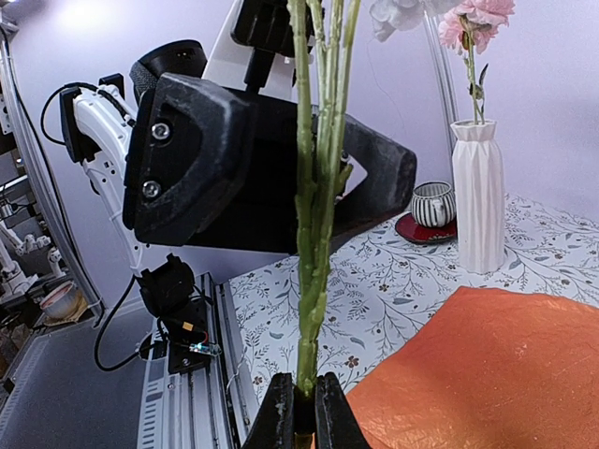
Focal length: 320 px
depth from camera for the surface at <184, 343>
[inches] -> Its depth is about 18.4 in.
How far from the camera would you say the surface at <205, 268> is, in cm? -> 72.7 cm or so.
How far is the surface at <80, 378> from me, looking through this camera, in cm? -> That's 43.9 cm.
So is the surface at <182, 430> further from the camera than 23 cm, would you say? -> Yes
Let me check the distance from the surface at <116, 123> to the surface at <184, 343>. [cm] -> Around 35.0 cm.
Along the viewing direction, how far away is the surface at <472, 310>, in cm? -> Estimated at 38.7 cm.
